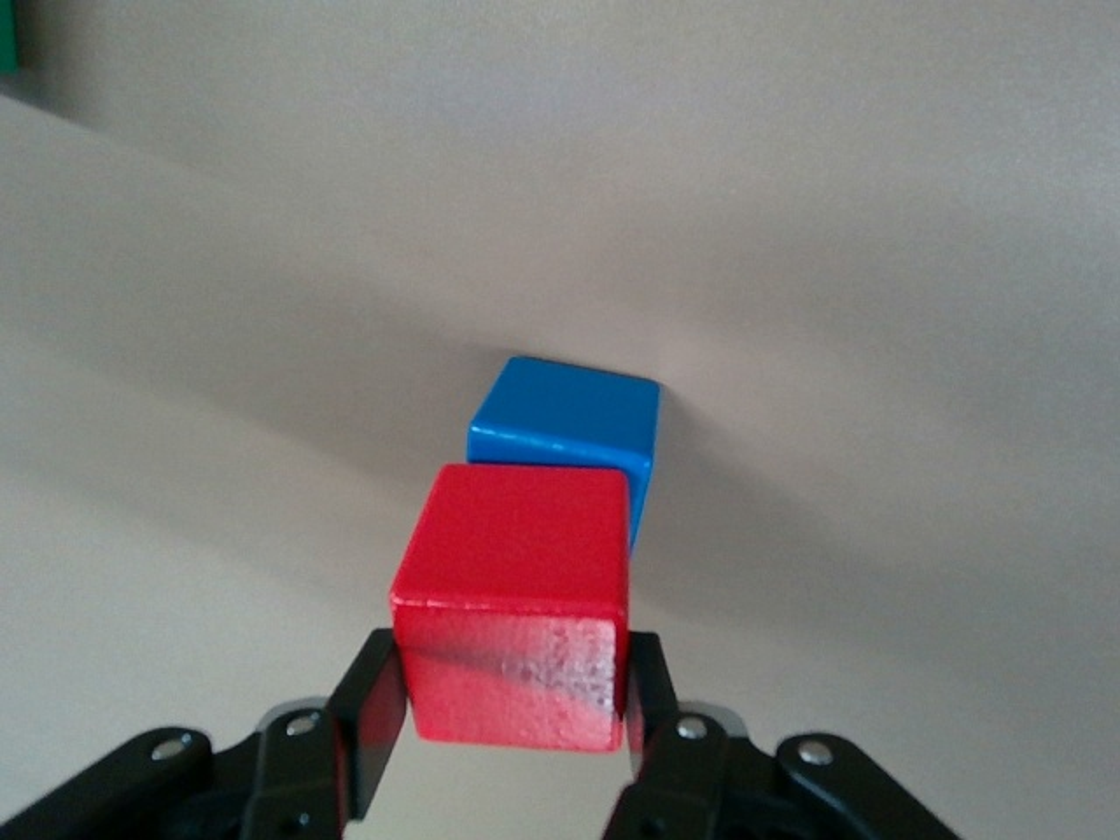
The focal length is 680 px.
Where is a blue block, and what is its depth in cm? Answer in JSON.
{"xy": [550, 412], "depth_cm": 18.6}
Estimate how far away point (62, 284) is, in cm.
24.3
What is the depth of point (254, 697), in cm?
32.9
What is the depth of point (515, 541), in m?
0.150
